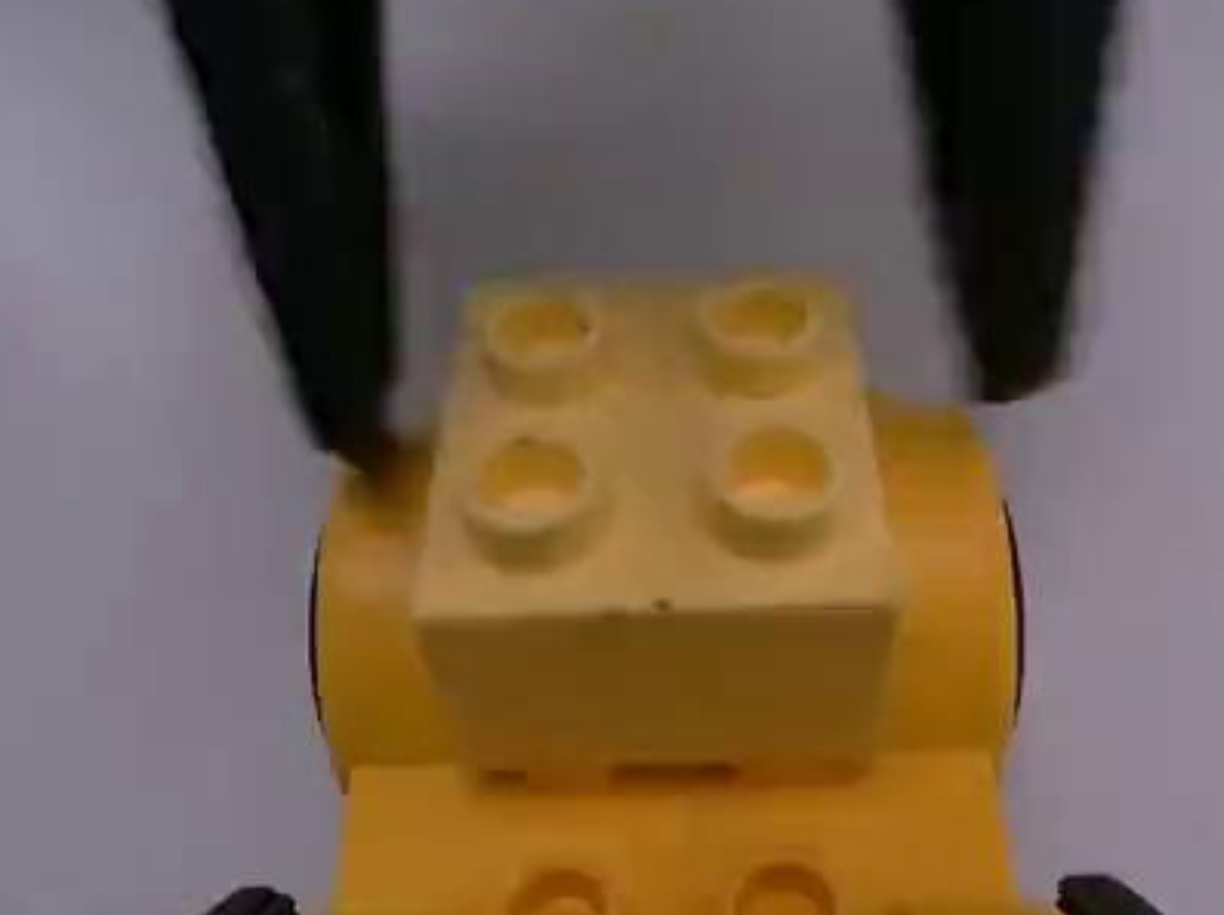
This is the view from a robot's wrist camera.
> I'm curious how wide the pale brick is.
[1] 32 mm
[2] 15 mm
1
> Let me know the depth of the pale brick.
[1] 81 mm
[2] 38 mm
1
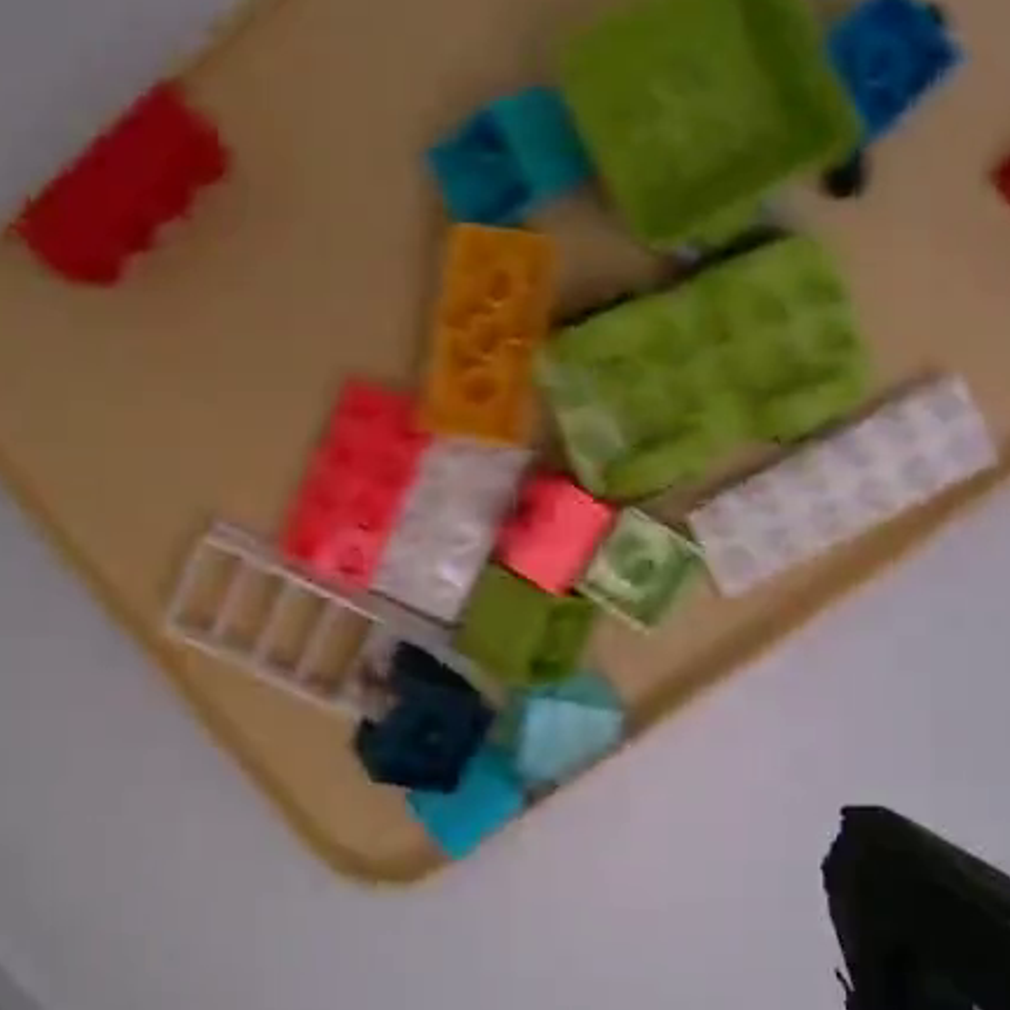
> I'm curious how wide the orange brick at column 486, row 331 is.
[1] 33 mm
[2] 216 mm
[3] 62 mm
[4] 115 mm
1
> Let me know the depth of the long white brick at column 842, row 483.
[1] 297 mm
[2] 428 mm
1
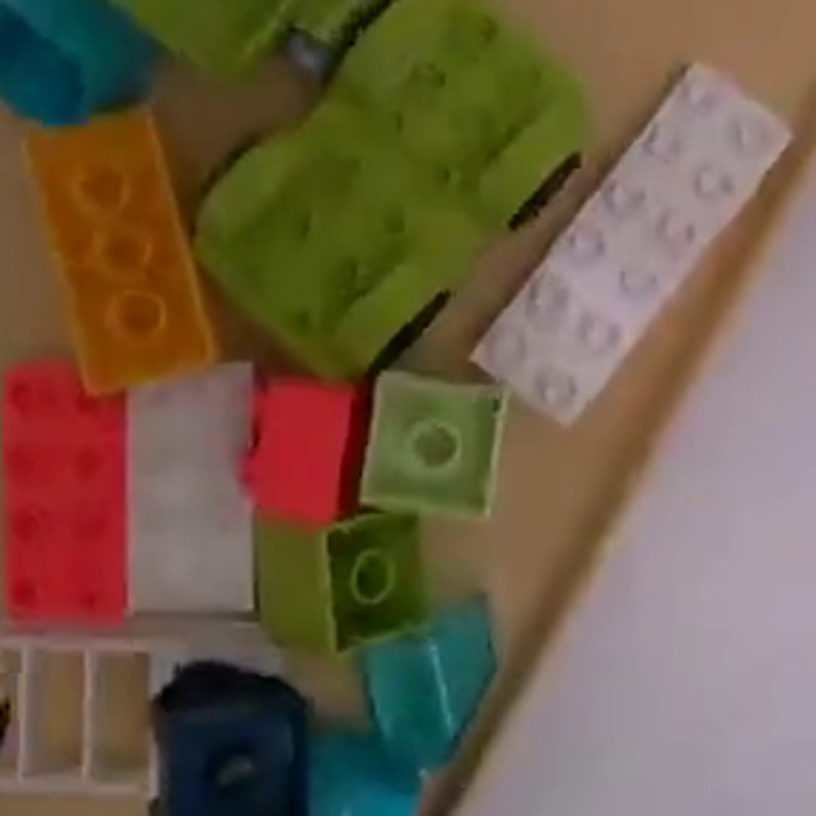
> I'm curious how wide the white brick is.
[1] 32 mm
[2] 146 mm
[3] 15 mm
[4] 69 mm
1
> Let me know the depth of the white brick.
[1] 527 mm
[2] 154 mm
[3] 83 mm
[4] 285 mm
4
